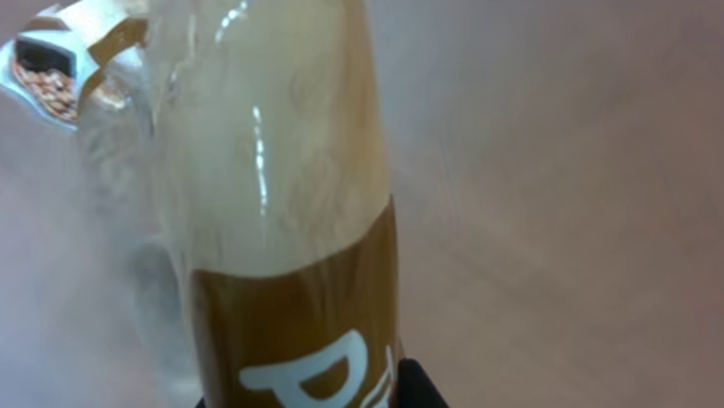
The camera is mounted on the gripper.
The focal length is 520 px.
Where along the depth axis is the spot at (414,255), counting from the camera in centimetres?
25.0 centimetres
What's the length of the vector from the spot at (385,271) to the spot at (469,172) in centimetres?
6.1 centimetres
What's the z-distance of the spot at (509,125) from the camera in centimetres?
24.6 centimetres
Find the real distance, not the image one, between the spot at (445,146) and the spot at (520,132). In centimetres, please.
3.8 centimetres
